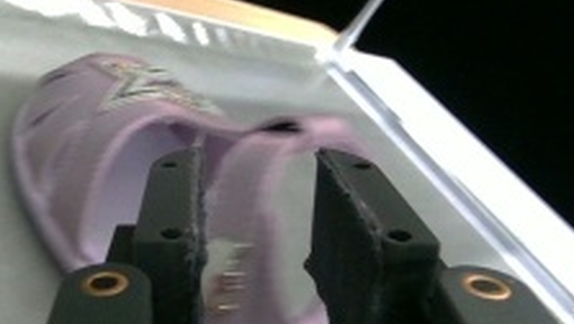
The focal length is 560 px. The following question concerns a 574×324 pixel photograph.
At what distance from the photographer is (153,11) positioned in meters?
0.320

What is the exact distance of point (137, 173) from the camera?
0.536 ft

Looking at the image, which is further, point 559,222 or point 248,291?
point 559,222

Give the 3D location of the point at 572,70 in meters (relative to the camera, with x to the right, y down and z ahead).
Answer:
(0.477, -0.155, 1.014)

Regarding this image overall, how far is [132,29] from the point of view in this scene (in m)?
0.289

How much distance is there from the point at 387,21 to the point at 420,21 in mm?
83

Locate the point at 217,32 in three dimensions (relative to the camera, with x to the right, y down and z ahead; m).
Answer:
(-0.045, -0.082, 0.351)

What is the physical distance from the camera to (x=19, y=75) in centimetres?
20.8

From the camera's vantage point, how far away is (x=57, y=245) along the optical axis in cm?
15.0

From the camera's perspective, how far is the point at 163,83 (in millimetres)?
178

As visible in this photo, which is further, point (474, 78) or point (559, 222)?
point (474, 78)

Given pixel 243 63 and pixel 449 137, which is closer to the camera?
pixel 243 63

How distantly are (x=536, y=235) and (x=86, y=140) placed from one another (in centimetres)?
35.0

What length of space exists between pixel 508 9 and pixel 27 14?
1.033 meters

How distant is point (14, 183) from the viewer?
0.549 feet

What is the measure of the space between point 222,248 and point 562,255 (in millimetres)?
364

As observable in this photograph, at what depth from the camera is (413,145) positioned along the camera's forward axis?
15.75 inches

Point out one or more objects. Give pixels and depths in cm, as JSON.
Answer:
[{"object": "pale pink sandal", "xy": [104, 109], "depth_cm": 15.9}]
